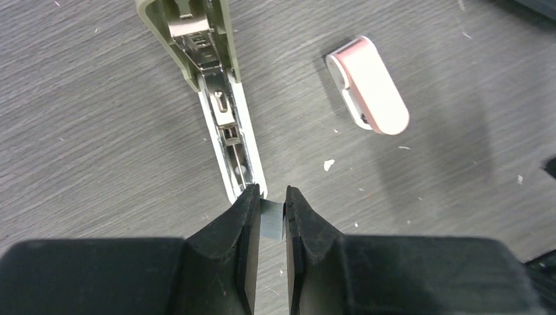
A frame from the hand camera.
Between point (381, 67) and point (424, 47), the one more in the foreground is point (381, 67).
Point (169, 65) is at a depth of 195 mm.
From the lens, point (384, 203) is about 251 mm away.
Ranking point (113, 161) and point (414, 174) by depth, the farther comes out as point (414, 174).
